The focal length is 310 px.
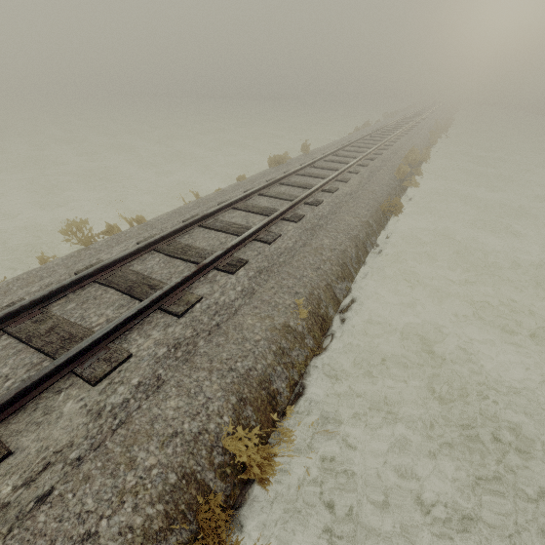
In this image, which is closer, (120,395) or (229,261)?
(120,395)

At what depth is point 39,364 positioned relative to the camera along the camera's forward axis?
4003mm

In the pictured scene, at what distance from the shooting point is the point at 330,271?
21.0 ft

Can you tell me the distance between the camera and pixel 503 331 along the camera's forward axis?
641 centimetres

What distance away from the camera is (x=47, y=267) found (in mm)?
6257

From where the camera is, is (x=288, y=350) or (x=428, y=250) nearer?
(x=288, y=350)

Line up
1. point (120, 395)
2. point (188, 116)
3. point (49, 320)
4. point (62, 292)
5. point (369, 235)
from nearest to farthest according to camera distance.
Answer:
point (120, 395), point (49, 320), point (62, 292), point (369, 235), point (188, 116)

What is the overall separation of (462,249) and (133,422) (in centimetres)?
994

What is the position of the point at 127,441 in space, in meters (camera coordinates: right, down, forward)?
(-1.52, 1.76, 3.33)

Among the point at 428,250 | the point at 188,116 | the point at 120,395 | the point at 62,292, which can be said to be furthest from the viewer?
the point at 188,116

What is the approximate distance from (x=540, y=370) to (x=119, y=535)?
6.71m

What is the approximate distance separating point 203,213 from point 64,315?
176 inches

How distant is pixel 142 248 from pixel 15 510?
14.5ft

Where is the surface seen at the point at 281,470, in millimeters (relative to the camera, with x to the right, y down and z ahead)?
(111, 2419, 3864)

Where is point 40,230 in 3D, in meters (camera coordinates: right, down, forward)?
(-7.41, -1.35, 10.09)

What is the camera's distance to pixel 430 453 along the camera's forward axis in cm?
422

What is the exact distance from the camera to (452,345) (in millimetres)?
6031

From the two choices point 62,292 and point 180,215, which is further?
point 180,215

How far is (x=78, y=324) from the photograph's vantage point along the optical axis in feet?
14.9

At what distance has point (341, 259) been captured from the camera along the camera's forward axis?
270 inches

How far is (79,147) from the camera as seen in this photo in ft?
70.0

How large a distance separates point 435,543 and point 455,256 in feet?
25.1
